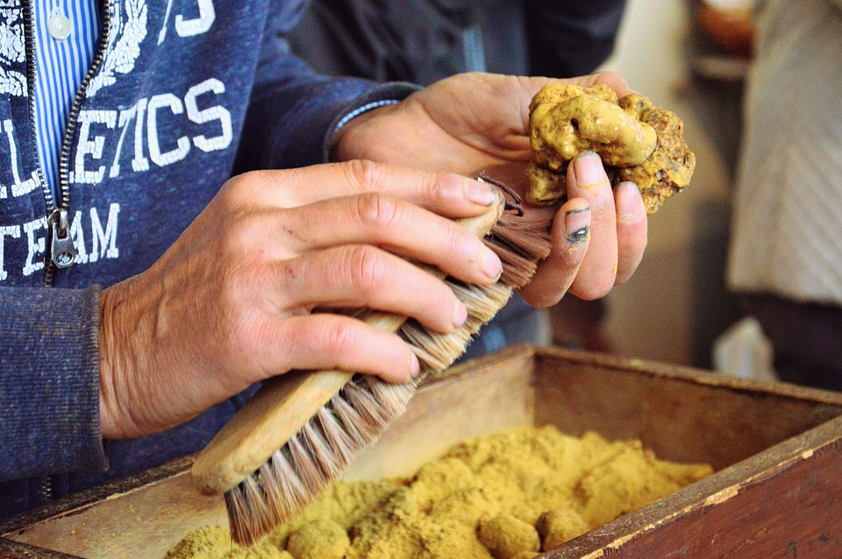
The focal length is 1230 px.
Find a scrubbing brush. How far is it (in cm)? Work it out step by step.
Pixel: (344, 400)
Edge pixels: (225, 503), (549, 224)
Size in the image = sqrt((549 - 225)^2 + (503 - 224)^2) = 428 px
True size: about 17.3 cm
Depth = focal length * true size / size in the image = 1230 * 17.3 / 428 = 49.7 cm
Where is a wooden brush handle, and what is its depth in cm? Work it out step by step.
Pixel: (290, 402)
Edge pixels: (198, 486), (503, 205)
Size in the image = sqrt((503 - 198)^2 + (486 - 205)^2) = 415 px
True size: about 16.2 cm
Depth = focal length * true size / size in the image = 1230 * 16.2 / 415 = 48.0 cm
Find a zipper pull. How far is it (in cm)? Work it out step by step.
Pixel: (60, 240)
Edge pixels: (56, 209), (64, 267)
Size in the image = sqrt((64 - 56)^2 + (267 - 209)^2) = 59 px
True size: about 2.8 cm
Depth = focal length * true size / size in the image = 1230 * 2.8 / 59 = 58.4 cm
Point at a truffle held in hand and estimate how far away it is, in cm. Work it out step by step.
Pixel: (610, 137)
Edge pixels: (530, 127), (695, 157)
Size in the image = sqrt((695 - 530)^2 + (157 - 127)^2) = 168 px
True size: about 7.6 cm
Depth = focal length * true size / size in the image = 1230 * 7.6 / 168 = 55.6 cm
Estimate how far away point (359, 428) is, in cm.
50.5
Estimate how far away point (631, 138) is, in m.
0.539
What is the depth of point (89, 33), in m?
0.597
